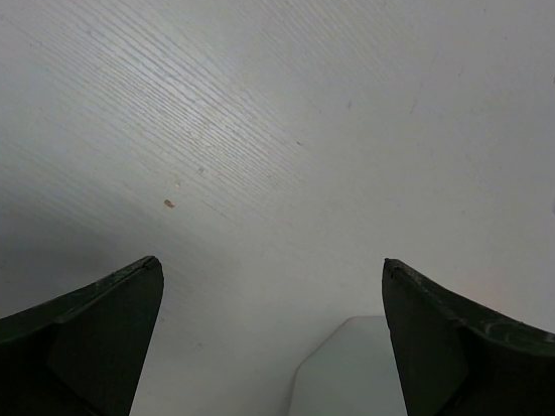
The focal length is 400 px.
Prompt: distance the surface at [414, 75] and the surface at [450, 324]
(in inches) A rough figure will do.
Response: 11 in

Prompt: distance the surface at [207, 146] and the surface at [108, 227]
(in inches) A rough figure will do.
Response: 3 in

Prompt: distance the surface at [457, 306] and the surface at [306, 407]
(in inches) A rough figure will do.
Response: 9 in

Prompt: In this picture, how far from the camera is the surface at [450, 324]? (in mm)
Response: 85 mm

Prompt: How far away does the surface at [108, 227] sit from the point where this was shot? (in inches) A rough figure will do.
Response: 9 in

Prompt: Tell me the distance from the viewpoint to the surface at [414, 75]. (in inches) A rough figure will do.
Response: 13 in

